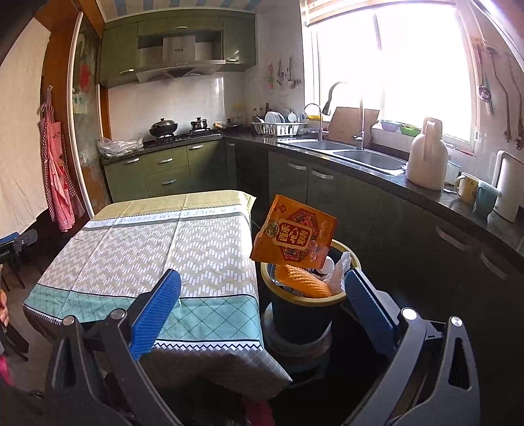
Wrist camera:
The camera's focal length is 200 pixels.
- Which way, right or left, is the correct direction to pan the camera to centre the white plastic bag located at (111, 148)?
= left
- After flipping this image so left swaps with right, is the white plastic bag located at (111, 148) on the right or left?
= right
